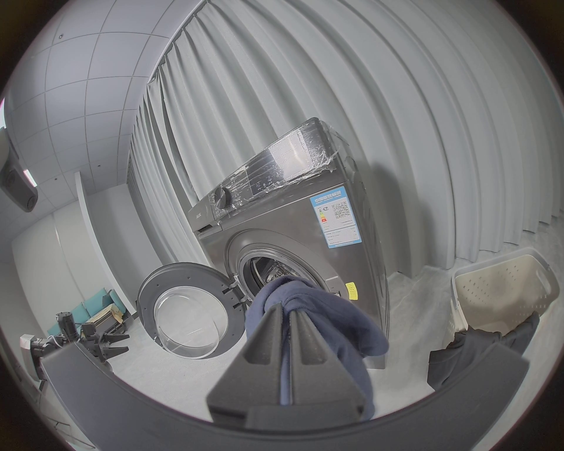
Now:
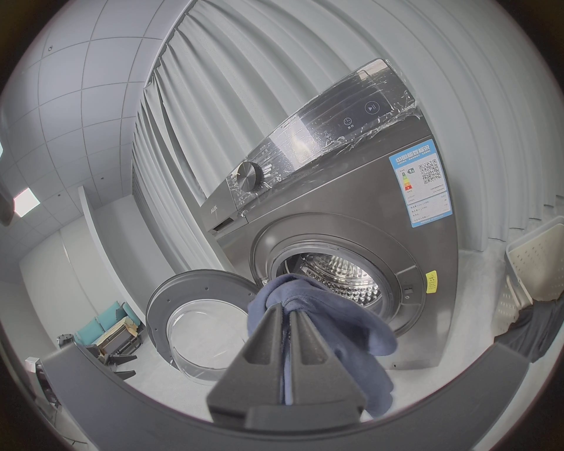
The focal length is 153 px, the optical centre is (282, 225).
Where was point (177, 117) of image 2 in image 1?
[176, 118]
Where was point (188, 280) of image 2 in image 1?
[175, 269]
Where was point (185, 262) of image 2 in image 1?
[173, 254]
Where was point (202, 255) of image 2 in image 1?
[190, 249]
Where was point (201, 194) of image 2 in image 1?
[193, 193]
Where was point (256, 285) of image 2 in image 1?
[228, 278]
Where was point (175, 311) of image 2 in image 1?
[162, 294]
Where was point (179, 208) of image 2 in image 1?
[172, 203]
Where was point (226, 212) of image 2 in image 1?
[207, 220]
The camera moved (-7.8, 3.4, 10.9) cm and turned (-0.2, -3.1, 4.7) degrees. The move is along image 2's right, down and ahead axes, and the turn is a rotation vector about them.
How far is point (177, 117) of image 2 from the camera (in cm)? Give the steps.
In image 1: (176, 118)
Lens distortion: too large to triangulate
Depth ≈ 103.5 cm
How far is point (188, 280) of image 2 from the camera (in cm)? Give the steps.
In image 1: (175, 269)
Lens distortion: too large to triangulate
Depth ≈ 37.6 cm
